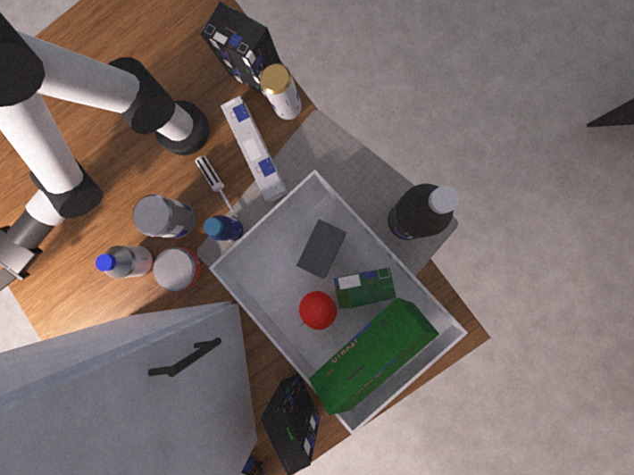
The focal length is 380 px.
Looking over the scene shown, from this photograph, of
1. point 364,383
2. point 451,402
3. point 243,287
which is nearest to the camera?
point 364,383

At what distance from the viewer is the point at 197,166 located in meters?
0.756

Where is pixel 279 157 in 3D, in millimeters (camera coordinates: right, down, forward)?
(-76, -160, 757)

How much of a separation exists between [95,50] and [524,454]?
6.220 feet

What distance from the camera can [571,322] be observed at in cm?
148.5

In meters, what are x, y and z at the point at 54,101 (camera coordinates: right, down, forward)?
(-0.565, -0.293, 0.811)

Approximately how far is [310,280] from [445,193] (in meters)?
0.373

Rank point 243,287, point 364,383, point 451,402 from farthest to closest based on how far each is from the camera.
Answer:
point 451,402
point 243,287
point 364,383

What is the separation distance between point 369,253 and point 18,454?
0.573 metres

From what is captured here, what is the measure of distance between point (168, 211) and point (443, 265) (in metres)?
1.175

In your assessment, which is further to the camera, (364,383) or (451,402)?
(451,402)

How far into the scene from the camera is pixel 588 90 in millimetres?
1508

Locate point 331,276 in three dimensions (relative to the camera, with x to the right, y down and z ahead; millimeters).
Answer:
(28, 75, 736)

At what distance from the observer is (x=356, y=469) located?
1.544 m

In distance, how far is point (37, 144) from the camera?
1.675 ft

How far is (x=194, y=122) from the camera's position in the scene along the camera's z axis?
2.435 ft

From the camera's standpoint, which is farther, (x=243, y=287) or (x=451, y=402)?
(x=451, y=402)

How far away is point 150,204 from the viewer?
66.6 cm

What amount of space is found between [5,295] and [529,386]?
226.2 cm

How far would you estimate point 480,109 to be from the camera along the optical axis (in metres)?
1.545

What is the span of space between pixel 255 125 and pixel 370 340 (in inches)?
18.40

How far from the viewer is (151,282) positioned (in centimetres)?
77.6
